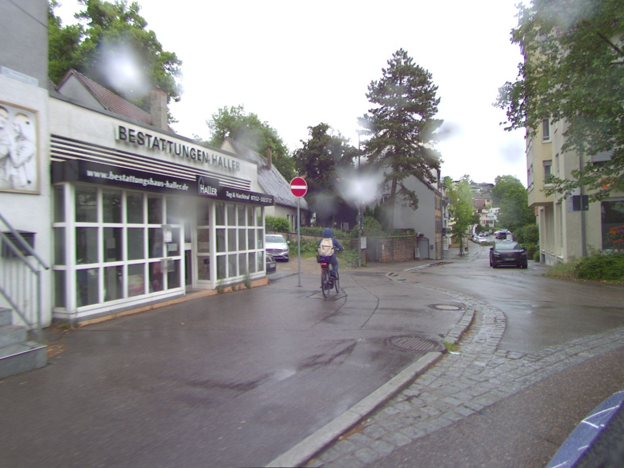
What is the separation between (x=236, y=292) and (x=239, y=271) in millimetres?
2065

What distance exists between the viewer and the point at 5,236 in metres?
4.55

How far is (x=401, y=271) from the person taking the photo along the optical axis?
66.8ft

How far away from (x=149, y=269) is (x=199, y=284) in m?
2.35

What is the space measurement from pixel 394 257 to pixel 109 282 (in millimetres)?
27016

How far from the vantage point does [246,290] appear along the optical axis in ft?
33.2

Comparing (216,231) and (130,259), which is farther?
(216,231)

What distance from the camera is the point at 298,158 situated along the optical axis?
37725mm

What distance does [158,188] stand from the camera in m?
7.43

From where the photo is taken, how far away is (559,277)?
15.5 m

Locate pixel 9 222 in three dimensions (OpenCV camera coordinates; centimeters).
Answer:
(-367, -13, 443)

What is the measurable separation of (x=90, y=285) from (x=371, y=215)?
1253 inches

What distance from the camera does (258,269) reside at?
11569mm

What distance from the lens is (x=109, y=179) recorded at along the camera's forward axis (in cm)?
622

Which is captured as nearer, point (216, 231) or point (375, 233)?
point (216, 231)

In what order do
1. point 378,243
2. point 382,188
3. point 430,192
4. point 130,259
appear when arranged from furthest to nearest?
point 430,192, point 382,188, point 378,243, point 130,259

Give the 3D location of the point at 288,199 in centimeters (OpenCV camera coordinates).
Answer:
(-255, -353, 4044)

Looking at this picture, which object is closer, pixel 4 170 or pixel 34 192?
pixel 4 170

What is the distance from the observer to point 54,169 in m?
5.84

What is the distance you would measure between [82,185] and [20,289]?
6.04 feet

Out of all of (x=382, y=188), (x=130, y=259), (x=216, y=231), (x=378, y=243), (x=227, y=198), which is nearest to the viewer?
(x=130, y=259)

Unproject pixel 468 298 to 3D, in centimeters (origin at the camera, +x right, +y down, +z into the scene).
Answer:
(395, 157, 1019)

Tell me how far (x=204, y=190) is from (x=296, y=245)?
58.3ft
